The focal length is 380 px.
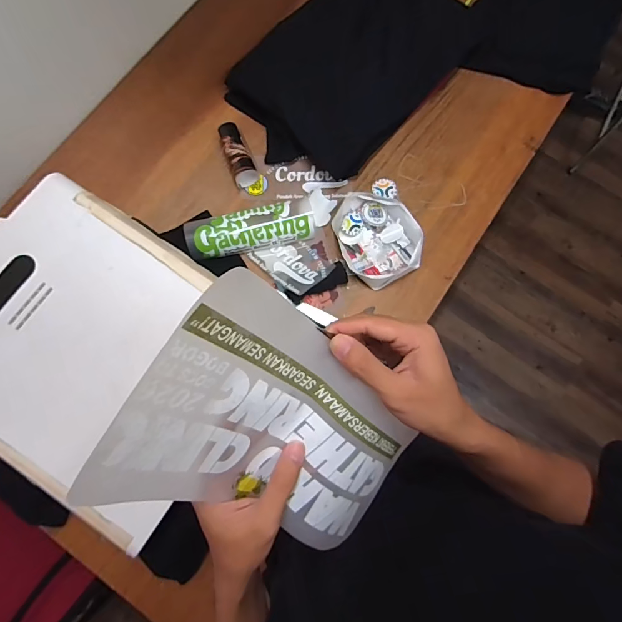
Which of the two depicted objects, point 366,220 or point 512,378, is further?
point 512,378

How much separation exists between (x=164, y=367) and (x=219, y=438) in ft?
0.279

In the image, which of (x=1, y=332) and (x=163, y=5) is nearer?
(x=1, y=332)

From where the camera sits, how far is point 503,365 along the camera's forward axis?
1574 millimetres

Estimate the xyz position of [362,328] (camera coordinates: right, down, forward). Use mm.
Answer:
(38, 13, 284)

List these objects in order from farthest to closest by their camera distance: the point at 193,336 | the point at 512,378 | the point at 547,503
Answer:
1. the point at 512,378
2. the point at 547,503
3. the point at 193,336

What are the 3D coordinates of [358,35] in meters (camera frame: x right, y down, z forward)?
(0.111, -0.643, 0.890)

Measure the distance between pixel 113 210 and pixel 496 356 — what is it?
4.877 feet

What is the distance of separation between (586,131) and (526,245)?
599 millimetres

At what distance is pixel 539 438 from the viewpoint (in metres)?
1.487

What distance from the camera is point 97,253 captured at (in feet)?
2.071

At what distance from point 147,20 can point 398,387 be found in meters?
1.104

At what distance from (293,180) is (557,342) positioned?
54.08 inches

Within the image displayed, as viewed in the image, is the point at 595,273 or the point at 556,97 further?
the point at 595,273

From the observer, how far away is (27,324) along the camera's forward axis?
60.6 centimetres

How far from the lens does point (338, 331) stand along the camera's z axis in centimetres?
28.7

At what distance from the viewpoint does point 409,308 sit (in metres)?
0.805

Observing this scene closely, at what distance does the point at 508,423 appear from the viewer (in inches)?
58.14

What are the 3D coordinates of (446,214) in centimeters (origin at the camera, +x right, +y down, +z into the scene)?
(30.0, -21.4, 84.8)

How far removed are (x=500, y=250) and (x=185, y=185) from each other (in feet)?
4.456

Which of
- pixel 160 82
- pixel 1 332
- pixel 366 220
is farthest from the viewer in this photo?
pixel 160 82

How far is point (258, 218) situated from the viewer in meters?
0.787

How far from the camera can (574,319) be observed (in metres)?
1.591
